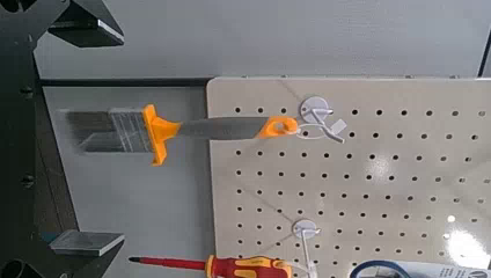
Q: Would it be wrong to say the brush seen at (x=119, y=130) is in the left half of the picture? Return JSON.
A: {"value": "no"}
Q: Would lifting the brush seen at (x=119, y=130) straight up in the picture leave it on the right side of the image? Return JSON.
A: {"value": "no"}
